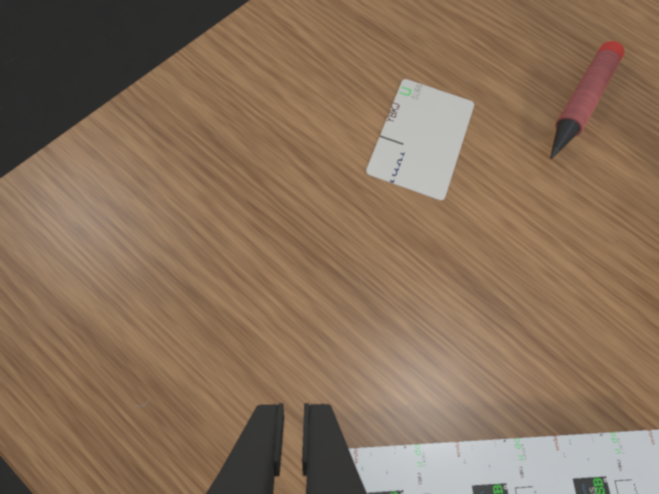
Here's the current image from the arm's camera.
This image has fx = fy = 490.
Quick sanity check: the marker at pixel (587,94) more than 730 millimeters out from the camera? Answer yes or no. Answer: no
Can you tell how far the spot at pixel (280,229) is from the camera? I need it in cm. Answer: 29.9 centimeters
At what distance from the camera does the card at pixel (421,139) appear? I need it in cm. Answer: 33.1 centimeters
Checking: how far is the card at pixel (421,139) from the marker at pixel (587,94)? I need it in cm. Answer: 11.9 centimeters
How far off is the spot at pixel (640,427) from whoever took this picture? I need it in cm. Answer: 26.7 centimeters
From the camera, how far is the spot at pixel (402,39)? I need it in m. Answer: 0.366 meters
